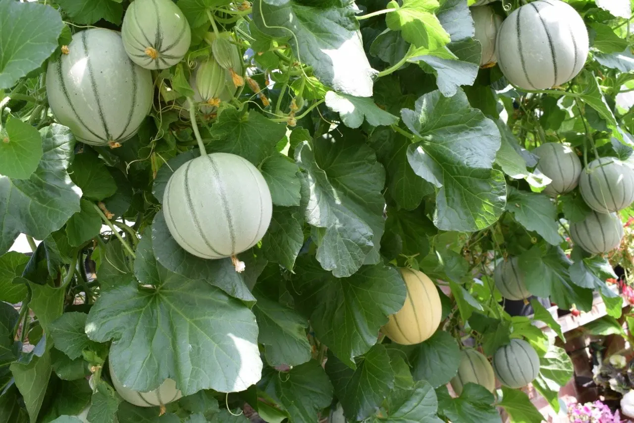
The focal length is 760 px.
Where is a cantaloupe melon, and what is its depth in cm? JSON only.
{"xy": [98, 89], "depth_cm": 83.6}
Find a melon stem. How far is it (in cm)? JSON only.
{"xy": [196, 126], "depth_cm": 88.8}
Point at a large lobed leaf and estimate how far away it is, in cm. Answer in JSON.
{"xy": [176, 331], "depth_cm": 89.8}
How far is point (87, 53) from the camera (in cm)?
84.3
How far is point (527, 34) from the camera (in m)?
1.176
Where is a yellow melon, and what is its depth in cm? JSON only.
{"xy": [415, 310], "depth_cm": 125.6}
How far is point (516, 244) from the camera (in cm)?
170.0
